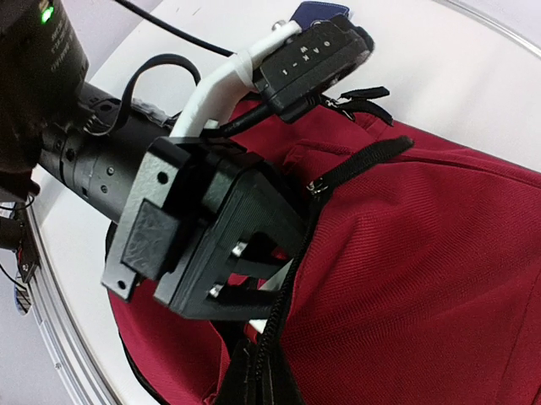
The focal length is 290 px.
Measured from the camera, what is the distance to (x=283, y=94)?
0.362 feet

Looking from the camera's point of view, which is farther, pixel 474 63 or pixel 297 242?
pixel 474 63

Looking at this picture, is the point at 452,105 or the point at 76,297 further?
the point at 76,297

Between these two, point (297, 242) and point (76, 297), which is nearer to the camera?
point (297, 242)

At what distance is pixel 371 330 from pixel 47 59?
7.84 inches

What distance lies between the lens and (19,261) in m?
0.42

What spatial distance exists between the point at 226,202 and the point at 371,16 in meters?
0.36

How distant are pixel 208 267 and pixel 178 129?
0.06 metres

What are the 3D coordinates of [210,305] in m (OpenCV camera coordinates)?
(-0.023, 0.043, 0.117)

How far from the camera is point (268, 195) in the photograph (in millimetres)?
107

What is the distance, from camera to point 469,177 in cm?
15.7

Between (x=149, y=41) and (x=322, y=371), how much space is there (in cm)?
58.2

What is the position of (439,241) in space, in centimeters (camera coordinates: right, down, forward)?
(10.3, 2.3, 15.0)

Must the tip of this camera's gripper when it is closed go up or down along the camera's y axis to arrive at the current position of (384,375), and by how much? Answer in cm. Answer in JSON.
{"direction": "down", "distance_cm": 4.7}

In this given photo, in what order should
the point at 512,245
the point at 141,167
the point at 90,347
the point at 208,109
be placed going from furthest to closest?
the point at 90,347 > the point at 512,245 > the point at 208,109 > the point at 141,167

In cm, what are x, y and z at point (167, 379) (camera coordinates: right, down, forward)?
(-7.1, 13.0, 17.9)

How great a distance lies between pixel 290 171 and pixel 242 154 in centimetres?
5.4

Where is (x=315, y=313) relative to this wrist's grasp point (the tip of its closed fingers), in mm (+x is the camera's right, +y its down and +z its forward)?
(25, 8, 54)

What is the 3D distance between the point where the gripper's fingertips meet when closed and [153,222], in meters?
0.06

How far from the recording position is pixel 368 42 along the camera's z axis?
106mm

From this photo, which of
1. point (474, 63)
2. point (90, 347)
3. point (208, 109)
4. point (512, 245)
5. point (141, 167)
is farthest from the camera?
point (90, 347)

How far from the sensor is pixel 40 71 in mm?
77

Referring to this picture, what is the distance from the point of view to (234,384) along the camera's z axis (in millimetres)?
64

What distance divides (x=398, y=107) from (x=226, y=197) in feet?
0.83

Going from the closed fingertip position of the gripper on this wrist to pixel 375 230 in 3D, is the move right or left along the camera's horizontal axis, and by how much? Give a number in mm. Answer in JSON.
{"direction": "right", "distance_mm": 54}

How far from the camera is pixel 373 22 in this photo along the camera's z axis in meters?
0.31

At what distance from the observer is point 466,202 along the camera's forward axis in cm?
15.5
